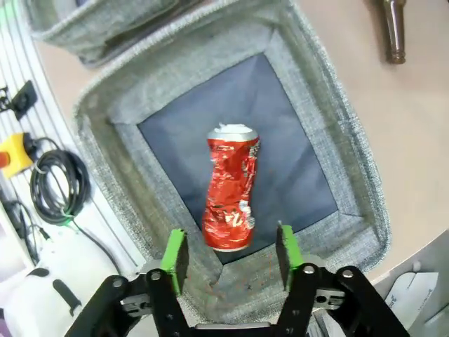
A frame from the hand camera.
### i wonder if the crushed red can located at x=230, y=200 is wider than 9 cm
no

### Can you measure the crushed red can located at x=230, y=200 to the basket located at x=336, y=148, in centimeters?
approximately 12.8 cm

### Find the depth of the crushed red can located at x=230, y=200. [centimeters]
approximately 23.5 cm

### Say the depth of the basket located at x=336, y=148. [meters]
approximately 0.256 m

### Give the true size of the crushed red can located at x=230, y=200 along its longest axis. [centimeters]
approximately 12.3 cm

